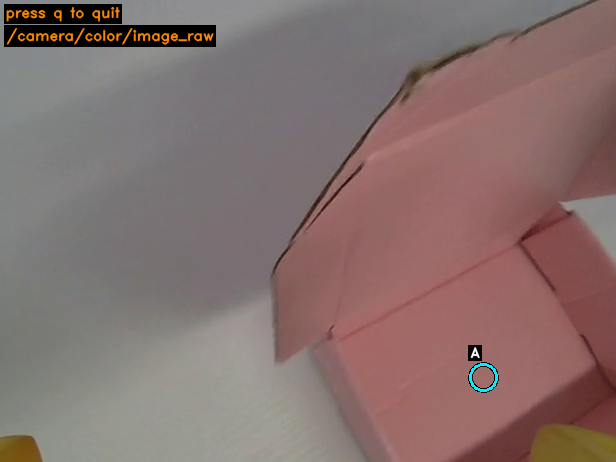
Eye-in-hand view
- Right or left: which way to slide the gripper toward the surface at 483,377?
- right
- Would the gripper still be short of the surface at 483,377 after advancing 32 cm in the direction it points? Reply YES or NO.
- NO
